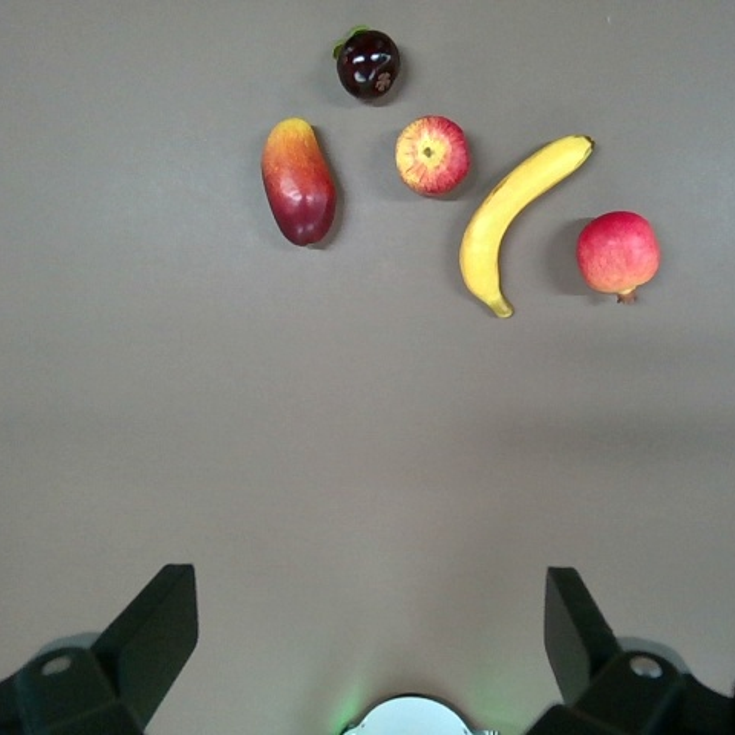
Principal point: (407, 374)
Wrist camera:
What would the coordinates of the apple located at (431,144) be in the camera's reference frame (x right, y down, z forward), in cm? [2.2, -21.2, 54.7]
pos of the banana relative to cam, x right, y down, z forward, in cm [14.4, -20.5, 56.7]
